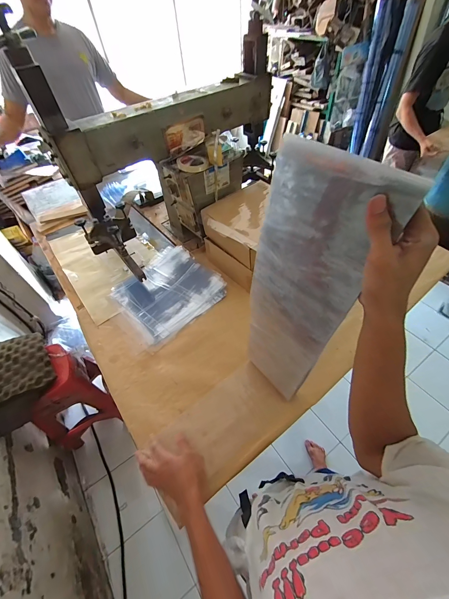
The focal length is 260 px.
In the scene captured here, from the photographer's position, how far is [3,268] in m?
1.424

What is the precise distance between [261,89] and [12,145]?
1847mm

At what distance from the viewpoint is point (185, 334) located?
0.765m

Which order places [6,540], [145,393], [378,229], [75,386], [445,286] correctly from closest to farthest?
[378,229] → [145,393] → [6,540] → [75,386] → [445,286]

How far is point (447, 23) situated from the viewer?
130.1 centimetres

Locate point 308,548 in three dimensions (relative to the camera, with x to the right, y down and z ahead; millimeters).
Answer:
(82, 242, 244)

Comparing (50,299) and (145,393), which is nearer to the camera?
(145,393)

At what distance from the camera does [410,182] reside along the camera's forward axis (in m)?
0.224

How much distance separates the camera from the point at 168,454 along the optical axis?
1.732ft

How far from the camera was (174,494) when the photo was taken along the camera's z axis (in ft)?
1.582

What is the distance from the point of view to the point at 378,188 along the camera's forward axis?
0.240 metres

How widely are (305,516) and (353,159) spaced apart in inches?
15.34

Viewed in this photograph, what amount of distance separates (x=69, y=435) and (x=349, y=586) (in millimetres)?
1421

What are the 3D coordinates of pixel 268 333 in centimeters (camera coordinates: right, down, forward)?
(8.2, 6.4, 47.7)

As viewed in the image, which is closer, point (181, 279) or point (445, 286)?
point (181, 279)

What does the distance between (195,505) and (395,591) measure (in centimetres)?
37.5

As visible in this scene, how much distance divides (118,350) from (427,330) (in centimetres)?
184.8

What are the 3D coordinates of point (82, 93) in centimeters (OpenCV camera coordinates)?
(-74.6, -108.5, 137.8)

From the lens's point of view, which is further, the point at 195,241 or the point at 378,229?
the point at 195,241

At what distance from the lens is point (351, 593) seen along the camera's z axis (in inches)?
7.40

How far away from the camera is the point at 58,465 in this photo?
1184 mm

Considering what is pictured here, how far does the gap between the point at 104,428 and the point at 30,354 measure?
61.5cm

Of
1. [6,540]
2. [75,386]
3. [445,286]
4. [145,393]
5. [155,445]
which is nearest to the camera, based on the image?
[155,445]
